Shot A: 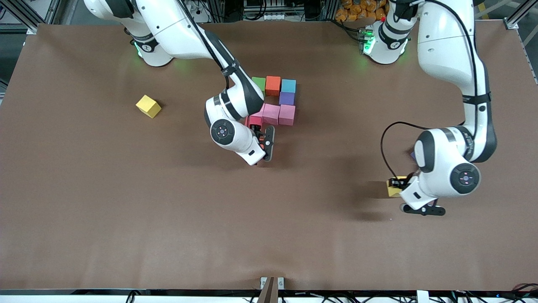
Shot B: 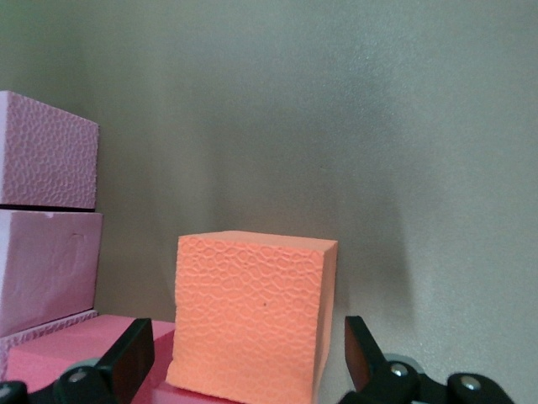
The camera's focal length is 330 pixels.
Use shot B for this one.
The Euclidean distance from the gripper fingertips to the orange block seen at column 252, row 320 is 0.049 m.
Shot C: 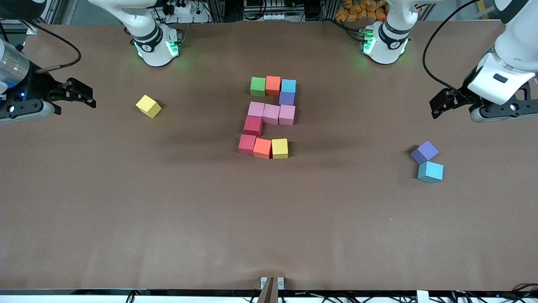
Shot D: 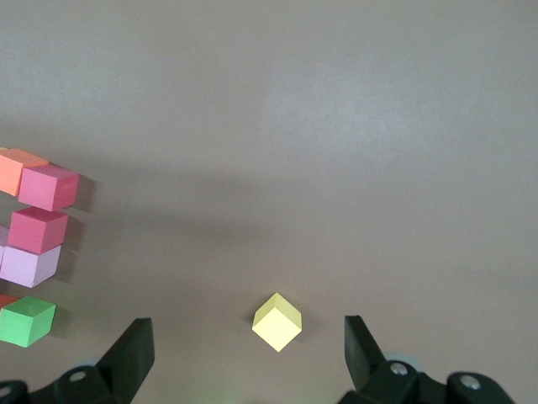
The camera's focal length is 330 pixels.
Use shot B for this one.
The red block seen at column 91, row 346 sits 0.079 m from the gripper's fingertips.
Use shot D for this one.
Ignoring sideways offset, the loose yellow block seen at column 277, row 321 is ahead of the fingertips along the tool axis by 0.374 m.
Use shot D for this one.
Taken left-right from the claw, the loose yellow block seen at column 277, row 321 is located 0.026 m to the right.
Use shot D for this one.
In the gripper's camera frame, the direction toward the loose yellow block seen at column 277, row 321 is down.
